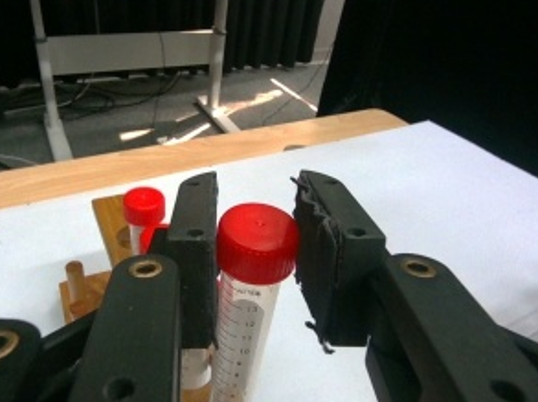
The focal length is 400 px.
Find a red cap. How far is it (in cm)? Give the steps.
Position in the image: (256, 228)
Edge pixels: (257, 204), (257, 283)
Size in the image = 283 - 204 = 79 px
True size ≈ 1.9 cm
Depth = focal length · true size / size in the image = 400 · 1.9 / 79 = 9.6 cm
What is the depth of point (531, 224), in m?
0.441
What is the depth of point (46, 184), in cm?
44.5
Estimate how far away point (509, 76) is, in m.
1.051
